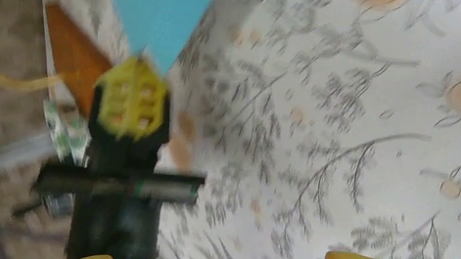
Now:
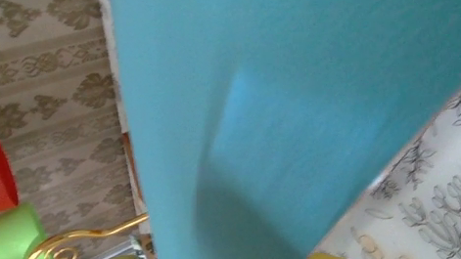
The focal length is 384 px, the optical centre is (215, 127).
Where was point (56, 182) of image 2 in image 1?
out of view
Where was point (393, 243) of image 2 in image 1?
[248, 24]
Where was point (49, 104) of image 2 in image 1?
out of view
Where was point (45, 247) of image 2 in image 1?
out of view
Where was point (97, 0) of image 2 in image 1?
out of view
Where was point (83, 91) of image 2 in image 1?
out of view
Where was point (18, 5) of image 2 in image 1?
out of view
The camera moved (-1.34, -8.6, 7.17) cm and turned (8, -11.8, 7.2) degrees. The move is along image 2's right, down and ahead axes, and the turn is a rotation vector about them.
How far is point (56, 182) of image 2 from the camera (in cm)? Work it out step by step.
Same point in image 1: out of view, so can't triangulate
Depth ≈ 65.1 cm
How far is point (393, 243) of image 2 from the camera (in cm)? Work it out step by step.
Same point in image 1: (248, 24)
Lens distortion: small
With the camera's turn undone = (248, 24) rotated by (-8, 11.8, -7.2) degrees = (318, 69)
Parallax in y = 69 - 243 = -174 px
Pixels from centre = 69 - 127 = -58 px
Depth = (focal length * move down - pixels from centre * move ahead) / parallax = (384 * (-8.6) - (-58) * 7.17) / (-174) = (-3302.4 - (-415.86)) / (-174) = -2886.54 / (-174) = 16.6 cm
